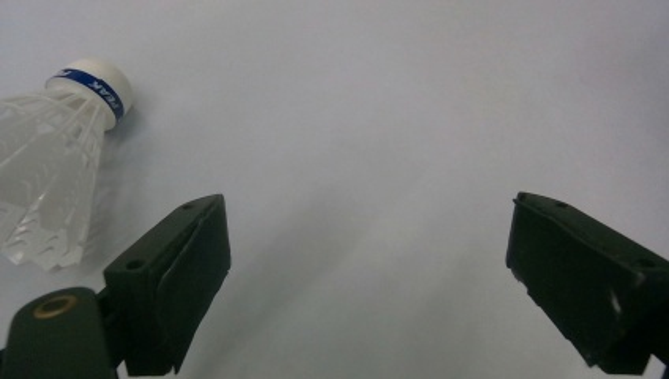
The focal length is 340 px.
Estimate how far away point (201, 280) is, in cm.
7.9
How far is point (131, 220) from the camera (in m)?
0.140
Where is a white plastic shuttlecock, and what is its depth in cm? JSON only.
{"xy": [57, 120], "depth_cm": 11.5}
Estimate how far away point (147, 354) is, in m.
0.067
